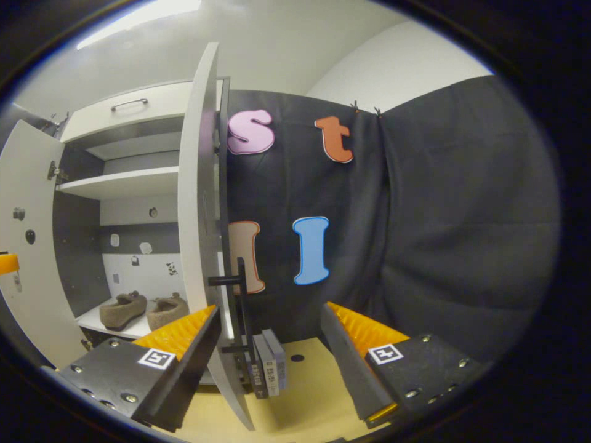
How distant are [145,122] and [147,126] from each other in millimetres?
21

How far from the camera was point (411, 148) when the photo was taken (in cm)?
80.9

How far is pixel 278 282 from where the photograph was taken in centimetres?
72.9

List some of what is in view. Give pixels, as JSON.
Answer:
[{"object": "wooden floor", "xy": [303, 394]}]

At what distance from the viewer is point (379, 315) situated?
846mm

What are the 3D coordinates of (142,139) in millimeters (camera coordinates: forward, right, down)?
(418, -446, -291)

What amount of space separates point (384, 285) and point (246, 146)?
932mm

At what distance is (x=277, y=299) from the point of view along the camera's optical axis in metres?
0.728

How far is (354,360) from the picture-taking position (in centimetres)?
7.1

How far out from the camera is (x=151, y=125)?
0.364 metres

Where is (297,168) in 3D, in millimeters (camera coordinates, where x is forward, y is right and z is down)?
(764, 10, -236)

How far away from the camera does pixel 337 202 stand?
824mm

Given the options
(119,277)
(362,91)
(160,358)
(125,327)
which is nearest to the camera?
(160,358)

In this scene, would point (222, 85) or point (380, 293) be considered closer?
point (222, 85)

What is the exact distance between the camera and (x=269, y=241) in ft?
2.361

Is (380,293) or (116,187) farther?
(380,293)

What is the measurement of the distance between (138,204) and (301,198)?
617 mm

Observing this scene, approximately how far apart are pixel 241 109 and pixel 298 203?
0.519m
